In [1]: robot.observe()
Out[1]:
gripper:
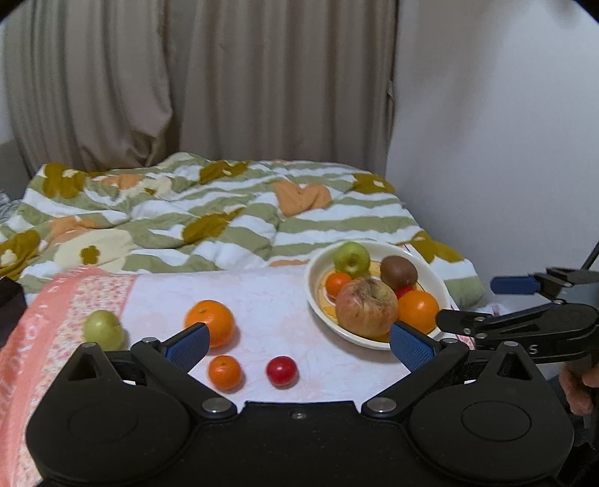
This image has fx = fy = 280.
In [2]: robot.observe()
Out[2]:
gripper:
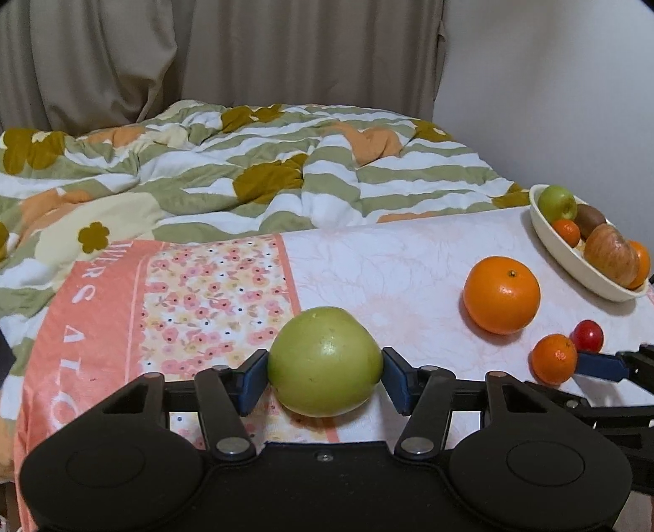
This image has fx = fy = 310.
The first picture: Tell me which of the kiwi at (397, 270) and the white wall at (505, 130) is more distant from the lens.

The white wall.

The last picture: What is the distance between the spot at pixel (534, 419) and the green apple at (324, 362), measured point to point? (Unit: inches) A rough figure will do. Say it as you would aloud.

Three inches.

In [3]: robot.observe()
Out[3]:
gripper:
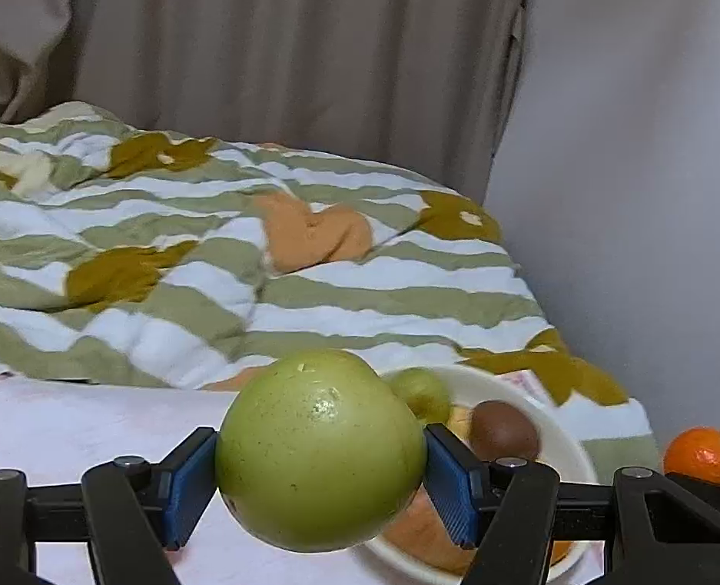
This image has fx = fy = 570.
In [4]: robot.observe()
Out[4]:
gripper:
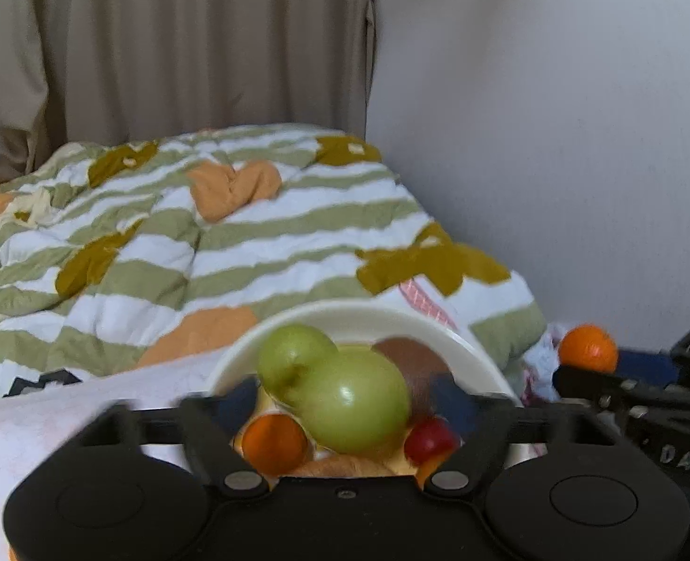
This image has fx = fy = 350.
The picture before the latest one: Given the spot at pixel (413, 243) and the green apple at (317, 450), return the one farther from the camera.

The spot at pixel (413, 243).

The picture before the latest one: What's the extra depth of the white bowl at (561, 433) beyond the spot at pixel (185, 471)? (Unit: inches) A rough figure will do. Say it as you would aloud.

Twelve inches.

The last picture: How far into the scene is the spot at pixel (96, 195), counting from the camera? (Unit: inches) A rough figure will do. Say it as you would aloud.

Twenty-seven inches.

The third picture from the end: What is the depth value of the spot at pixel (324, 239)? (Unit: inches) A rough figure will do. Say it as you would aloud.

Ten inches.

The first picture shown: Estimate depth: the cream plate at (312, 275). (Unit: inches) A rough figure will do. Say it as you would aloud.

Fifteen inches.

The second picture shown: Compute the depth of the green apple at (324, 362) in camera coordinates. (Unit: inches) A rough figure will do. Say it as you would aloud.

Five inches.

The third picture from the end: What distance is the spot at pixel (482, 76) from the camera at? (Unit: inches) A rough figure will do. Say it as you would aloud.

Thirty-six inches.

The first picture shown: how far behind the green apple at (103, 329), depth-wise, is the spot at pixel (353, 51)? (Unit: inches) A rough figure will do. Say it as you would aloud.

Thirty-three inches.

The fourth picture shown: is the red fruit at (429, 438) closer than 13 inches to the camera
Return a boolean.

True

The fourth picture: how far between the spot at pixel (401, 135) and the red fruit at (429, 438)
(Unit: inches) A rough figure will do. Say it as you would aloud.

Thirty-nine inches.

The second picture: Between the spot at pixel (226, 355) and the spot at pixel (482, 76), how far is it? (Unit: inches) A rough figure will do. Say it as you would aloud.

Fifty inches.

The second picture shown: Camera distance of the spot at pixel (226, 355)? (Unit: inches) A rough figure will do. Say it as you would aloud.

Seven inches.

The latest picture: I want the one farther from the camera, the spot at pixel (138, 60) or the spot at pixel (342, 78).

The spot at pixel (342, 78).

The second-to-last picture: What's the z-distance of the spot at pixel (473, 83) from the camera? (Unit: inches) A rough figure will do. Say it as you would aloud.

Fifty-six inches.

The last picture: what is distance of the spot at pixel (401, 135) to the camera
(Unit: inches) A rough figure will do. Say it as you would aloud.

Forty inches.

